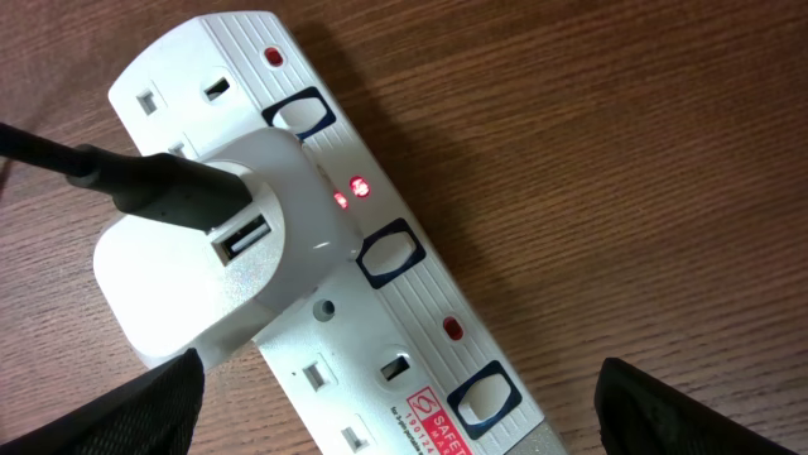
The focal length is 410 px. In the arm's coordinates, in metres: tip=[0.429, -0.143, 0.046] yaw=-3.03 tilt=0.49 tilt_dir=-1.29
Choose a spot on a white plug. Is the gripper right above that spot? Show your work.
White plug: at (190, 285)
Where the gripper would land: (409, 344)
Gap right in the image ~ -0.053 m
Gap up in the image ~ 0.020 m
Image right, in the arm's axes = (cos(yaw), sin(yaw)) = (cos(-3.03), sin(-3.03)) = (-0.994, -0.111)
Image up, in the arm's axes = (-sin(yaw), cos(yaw)) = (0.111, -0.994)
Move = gap right * image right + gap up * image up = -0.053 * (-0.994, -0.111) + 0.020 * (0.111, -0.994) = (0.055, -0.014) m
New position = tip + move = (0.429, -0.143) + (0.055, -0.014) = (0.484, -0.157) m
Distance to move = sqrt(0.055**2 + (-0.014)**2) = 0.057 m
Lined up (within 0.02 m)? 0.057 >= 0.02, so no
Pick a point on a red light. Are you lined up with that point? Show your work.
Red light: at (356, 190)
Where the gripper would land: (409, 344)
Gap right in the image ~ -0.018 m
Gap up in the image ~ 0.048 m
Image right, in the arm's axes = (cos(yaw), sin(yaw)) = (cos(-3.03), sin(-3.03)) = (-0.994, -0.111)
Image up, in the arm's axes = (-sin(yaw), cos(yaw)) = (0.111, -0.994)
Move = gap right * image right + gap up * image up = -0.018 * (-0.994, -0.111) + 0.048 * (0.111, -0.994) = (0.023, -0.046) m
New position = tip + move = (0.429, -0.143) + (0.023, -0.046) = (0.452, -0.189) m
Distance to move = sqrt(0.023**2 + (-0.046)**2) = 0.051 m
Lined up (within 0.02 m)? 0.051 >= 0.02, so no
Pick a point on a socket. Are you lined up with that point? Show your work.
Socket: at (417, 291)
Where the gripper would land: (409, 344)
Gap right in the image ~ 0.002 m
Gap up in the image ~ 0.016 m
Image right, in the arm's axes = (cos(yaw), sin(yaw)) = (cos(-3.03), sin(-3.03)) = (-0.994, -0.111)
Image up, in the arm's axes = (-sin(yaw), cos(yaw)) = (0.111, -0.994)
Move = gap right * image right + gap up * image up = 0.002 * (-0.994, -0.111) + 0.016 * (0.111, -0.994) = (0.000, -0.016) m
New position = tip + move = (0.429, -0.143) + (0.000, -0.016) = (0.429, -0.159) m
Distance to move = sqrt(0.000**2 + (-0.016)**2) = 0.016 m
Lined up (within 0.02 m)? 0.016 < 0.02, so yes
